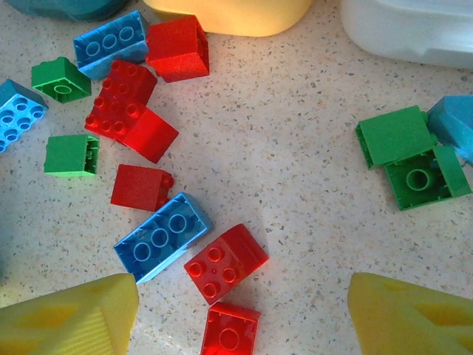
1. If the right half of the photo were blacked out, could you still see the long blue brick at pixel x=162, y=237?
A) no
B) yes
B
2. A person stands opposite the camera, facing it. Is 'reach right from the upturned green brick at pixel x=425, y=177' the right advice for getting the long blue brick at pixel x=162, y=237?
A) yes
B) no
A
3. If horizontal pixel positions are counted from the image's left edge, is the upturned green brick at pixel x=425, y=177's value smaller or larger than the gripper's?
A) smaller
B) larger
B
